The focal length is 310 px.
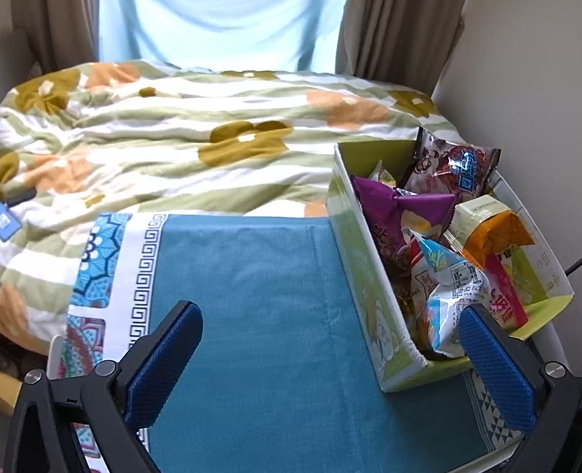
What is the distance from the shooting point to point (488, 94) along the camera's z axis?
937 millimetres

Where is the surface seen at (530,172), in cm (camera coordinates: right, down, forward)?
(79.8, -20.9, 78.2)

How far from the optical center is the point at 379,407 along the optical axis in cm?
29.4

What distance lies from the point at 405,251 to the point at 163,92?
3.252ft

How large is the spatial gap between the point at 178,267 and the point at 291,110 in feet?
2.312

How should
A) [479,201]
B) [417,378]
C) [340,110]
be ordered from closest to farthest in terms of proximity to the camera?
[417,378] < [479,201] < [340,110]

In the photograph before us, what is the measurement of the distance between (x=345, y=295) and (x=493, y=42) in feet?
3.951

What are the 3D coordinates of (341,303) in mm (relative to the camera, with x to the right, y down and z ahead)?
(63, 85, 378)

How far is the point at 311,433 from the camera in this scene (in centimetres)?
27.5

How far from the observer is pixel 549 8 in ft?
1.677

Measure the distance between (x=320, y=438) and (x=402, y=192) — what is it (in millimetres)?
280

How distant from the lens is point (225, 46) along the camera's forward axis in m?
1.224

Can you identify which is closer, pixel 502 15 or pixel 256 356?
pixel 256 356

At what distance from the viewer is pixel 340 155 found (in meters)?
0.367

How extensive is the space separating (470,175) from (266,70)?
1.096 metres

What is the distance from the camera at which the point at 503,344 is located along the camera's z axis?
0.079 metres

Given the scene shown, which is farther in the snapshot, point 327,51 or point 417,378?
point 327,51

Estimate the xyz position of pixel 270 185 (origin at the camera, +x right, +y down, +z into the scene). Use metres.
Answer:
(-0.050, -0.120, 0.718)

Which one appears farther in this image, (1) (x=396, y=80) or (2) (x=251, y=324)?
(1) (x=396, y=80)

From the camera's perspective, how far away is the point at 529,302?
0.311 m

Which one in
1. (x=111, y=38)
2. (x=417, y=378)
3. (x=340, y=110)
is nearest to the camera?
(x=417, y=378)

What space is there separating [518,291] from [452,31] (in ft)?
4.322

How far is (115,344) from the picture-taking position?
0.314 metres
